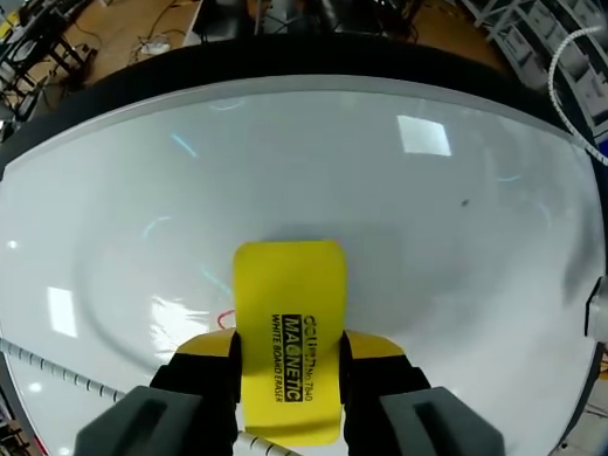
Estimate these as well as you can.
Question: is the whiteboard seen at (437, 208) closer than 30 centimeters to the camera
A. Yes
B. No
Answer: A

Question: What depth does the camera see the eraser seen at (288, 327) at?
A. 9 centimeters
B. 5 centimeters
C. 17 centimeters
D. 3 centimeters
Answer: A

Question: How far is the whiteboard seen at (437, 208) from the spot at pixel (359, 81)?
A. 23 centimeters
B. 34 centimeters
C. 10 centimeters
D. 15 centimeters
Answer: C

